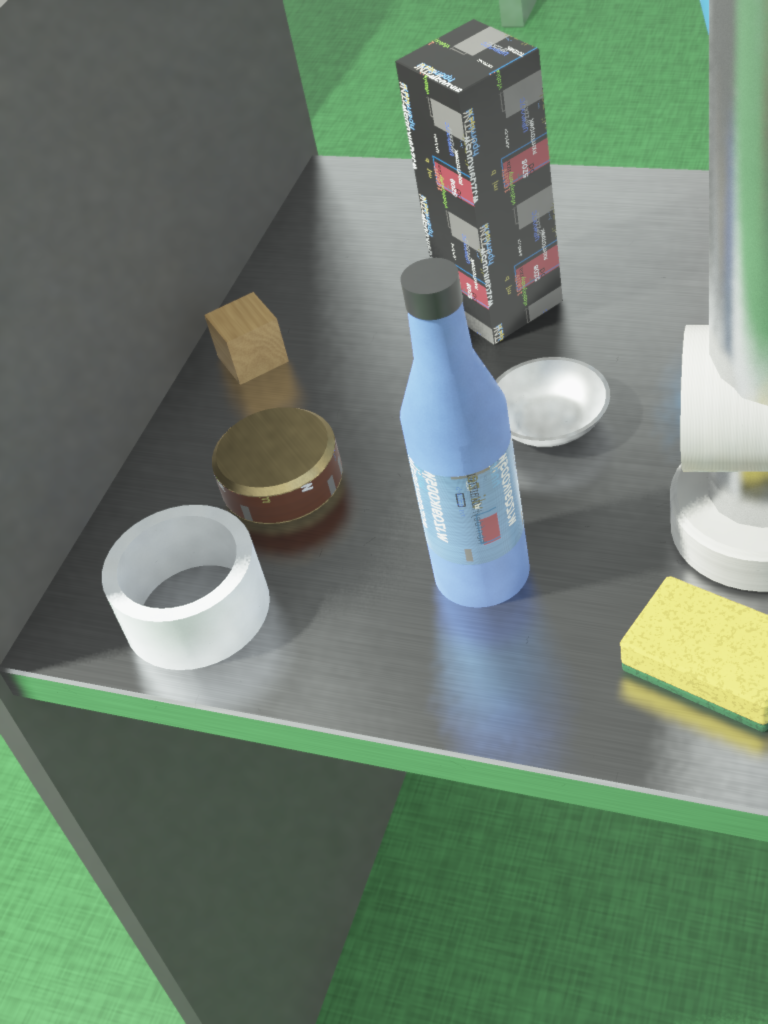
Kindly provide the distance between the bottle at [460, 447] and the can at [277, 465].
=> I get 0.199 meters.
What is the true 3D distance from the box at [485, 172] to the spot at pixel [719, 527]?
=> Looks like 0.289 meters.
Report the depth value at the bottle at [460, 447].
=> Depth: 0.756 meters.
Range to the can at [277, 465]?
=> Estimated at 0.920 meters.
